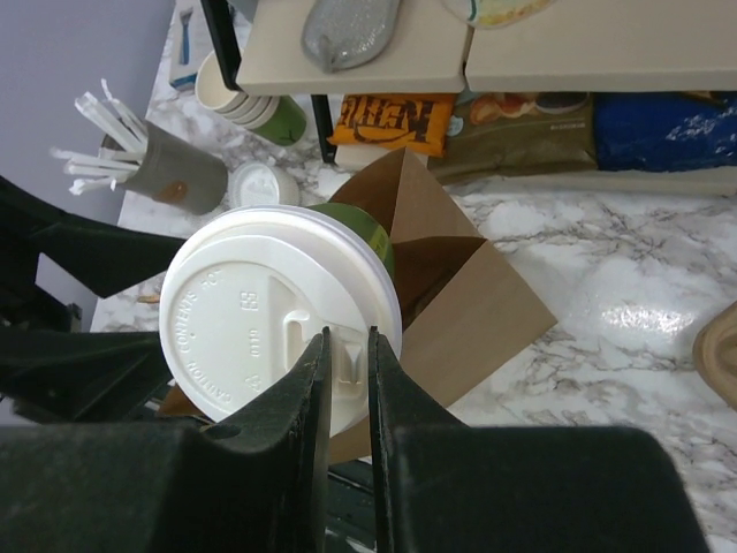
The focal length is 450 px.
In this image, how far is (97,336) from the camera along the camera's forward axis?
0.226 metres

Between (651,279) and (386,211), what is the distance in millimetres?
336

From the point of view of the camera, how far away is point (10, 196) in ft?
0.840

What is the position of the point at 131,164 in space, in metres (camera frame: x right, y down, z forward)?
(-0.358, -0.171, 0.669)

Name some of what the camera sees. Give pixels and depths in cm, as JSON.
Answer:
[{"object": "loose lid", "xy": [261, 184], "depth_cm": 65.0}]

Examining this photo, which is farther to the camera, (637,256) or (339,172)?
(339,172)

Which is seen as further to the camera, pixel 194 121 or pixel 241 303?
pixel 194 121

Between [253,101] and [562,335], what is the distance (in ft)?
1.533

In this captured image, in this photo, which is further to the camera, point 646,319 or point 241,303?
point 646,319

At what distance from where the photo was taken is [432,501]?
1.25 inches

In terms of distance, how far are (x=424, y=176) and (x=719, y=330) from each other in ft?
0.943

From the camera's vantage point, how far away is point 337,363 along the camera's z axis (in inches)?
5.81

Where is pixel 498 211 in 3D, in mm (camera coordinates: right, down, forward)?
(155, -83, 554)

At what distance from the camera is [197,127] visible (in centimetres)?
79.9

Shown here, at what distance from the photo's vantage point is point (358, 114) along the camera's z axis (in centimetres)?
57.9

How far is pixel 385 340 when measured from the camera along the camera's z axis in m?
0.131

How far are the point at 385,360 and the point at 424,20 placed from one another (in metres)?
0.349

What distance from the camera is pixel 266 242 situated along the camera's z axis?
14.1 centimetres
